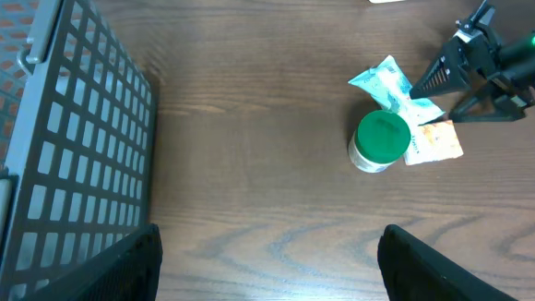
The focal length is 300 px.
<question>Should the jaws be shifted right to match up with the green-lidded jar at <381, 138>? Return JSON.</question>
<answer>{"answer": true}</answer>
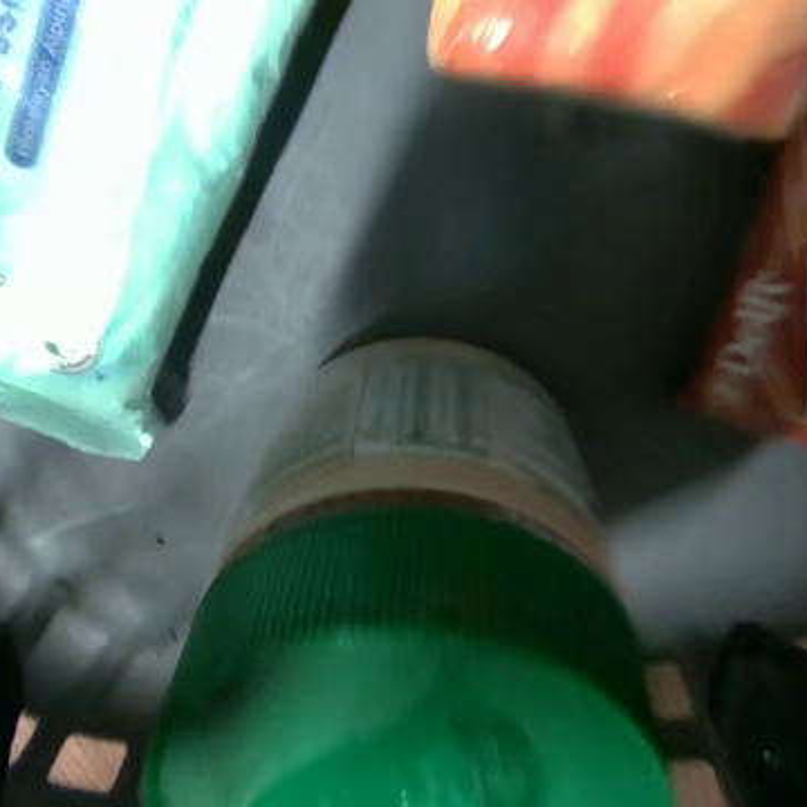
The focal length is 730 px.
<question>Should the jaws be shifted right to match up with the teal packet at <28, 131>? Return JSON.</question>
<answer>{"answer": false}</answer>
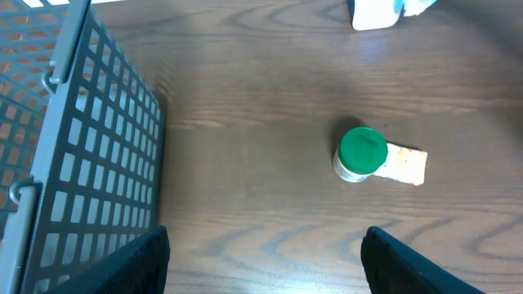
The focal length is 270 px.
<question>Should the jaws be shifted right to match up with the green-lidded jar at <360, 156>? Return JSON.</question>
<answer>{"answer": true}</answer>
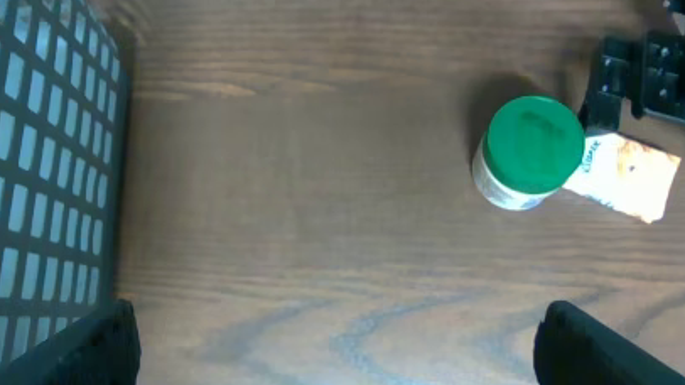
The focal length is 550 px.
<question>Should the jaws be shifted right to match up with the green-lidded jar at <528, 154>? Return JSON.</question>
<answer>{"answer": true}</answer>
